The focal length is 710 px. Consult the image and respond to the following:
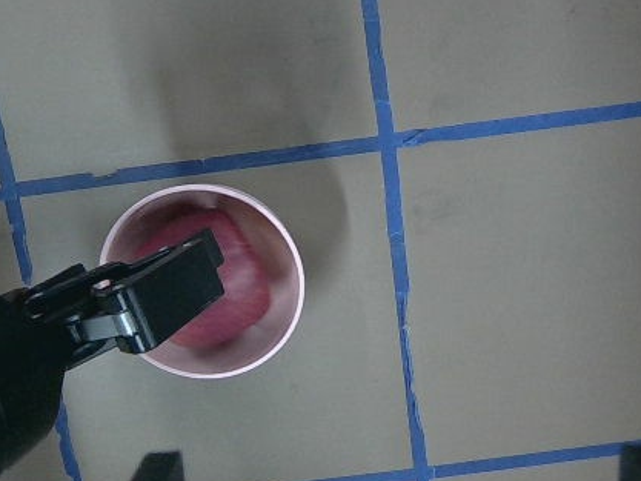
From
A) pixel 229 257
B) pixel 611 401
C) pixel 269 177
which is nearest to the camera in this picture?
pixel 229 257

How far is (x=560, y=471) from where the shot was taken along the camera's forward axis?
0.51 m

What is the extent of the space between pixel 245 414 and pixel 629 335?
0.873ft

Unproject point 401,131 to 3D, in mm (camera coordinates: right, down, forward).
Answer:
(51, -69, 446)

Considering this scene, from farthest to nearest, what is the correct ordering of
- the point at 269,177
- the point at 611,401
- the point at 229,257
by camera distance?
the point at 611,401
the point at 269,177
the point at 229,257

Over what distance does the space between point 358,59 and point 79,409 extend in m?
0.30

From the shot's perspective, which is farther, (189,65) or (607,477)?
(607,477)

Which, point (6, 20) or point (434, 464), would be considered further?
point (434, 464)

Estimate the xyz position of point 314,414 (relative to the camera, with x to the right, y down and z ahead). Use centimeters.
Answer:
(-0.4, 11.9, 49.6)

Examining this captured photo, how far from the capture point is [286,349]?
48.4 centimetres

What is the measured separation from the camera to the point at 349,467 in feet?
1.66

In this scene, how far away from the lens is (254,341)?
0.42 meters

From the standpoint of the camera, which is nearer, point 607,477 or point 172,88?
point 172,88

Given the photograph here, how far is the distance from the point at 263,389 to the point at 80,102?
222 millimetres

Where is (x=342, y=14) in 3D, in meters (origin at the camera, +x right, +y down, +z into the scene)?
(0.013, -0.138, 0.429)

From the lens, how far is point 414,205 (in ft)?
1.50

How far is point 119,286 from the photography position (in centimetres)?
27.9

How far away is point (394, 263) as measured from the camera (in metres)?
0.47

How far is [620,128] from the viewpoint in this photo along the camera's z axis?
44.3cm

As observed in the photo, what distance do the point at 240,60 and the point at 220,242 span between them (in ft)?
0.37

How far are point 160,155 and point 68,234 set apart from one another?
80 millimetres

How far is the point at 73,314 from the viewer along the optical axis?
0.29 m

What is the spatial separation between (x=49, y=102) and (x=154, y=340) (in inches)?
8.98
